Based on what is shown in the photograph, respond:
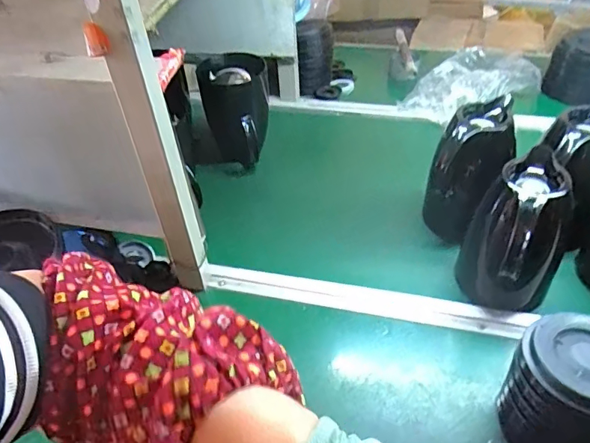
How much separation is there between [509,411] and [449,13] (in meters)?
1.59

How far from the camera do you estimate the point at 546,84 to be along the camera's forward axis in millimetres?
1128

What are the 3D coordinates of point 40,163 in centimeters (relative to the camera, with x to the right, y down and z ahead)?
(-36.6, -8.3, 69.0)

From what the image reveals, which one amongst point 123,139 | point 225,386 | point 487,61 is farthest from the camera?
point 487,61

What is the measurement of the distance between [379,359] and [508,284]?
213mm

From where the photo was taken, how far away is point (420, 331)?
667 mm

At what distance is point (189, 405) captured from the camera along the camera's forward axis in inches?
9.19

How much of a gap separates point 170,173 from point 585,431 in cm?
58.4

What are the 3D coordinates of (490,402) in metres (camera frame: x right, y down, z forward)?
(0.238, 0.221, 0.587)

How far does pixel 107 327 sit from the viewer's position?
28.5 centimetres

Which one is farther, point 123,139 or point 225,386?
point 123,139

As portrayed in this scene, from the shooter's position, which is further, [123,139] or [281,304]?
[281,304]

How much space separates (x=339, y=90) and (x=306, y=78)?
0.285 ft

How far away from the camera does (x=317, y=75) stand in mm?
1182

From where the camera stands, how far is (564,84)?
1.10 m

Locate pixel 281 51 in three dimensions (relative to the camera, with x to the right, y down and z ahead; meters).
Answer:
(-0.030, -0.369, 1.040)

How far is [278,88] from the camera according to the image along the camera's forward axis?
1.14m

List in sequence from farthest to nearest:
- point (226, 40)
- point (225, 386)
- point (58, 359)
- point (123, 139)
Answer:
point (226, 40) > point (123, 139) > point (58, 359) > point (225, 386)

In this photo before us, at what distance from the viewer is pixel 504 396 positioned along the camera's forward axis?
58.7cm

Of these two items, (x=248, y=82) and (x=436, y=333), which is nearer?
(x=436, y=333)

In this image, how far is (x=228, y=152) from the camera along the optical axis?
0.97 meters

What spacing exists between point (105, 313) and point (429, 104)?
929 mm

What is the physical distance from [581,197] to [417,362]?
371 millimetres
